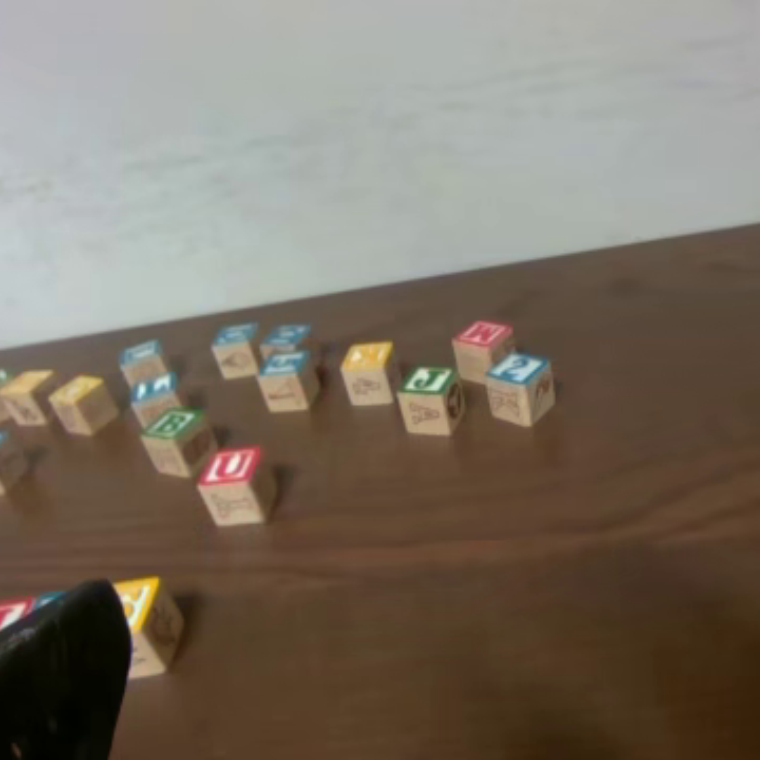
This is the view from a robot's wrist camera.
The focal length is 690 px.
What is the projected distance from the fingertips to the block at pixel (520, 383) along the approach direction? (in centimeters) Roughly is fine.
28 cm
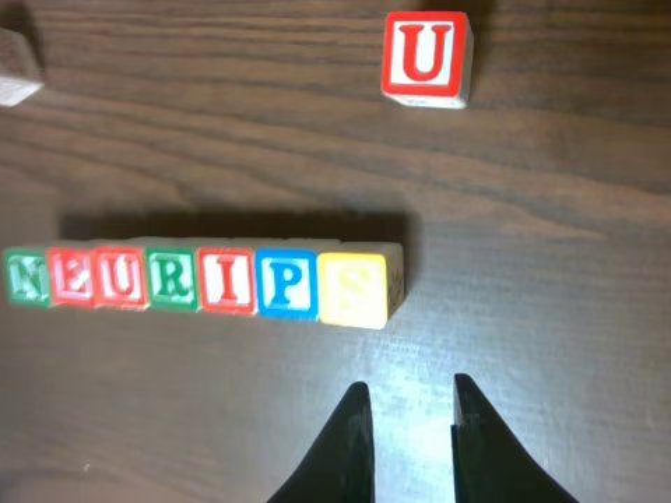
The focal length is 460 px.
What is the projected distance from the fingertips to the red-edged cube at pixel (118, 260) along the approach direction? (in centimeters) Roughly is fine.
12 cm
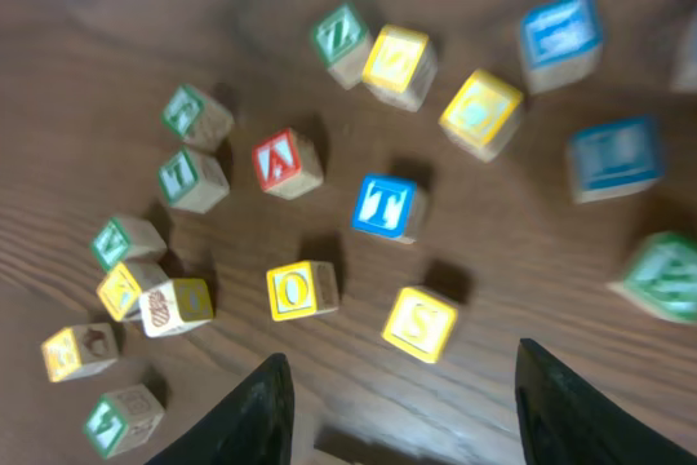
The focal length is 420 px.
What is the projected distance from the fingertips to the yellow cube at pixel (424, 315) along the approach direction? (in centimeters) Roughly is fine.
10 cm
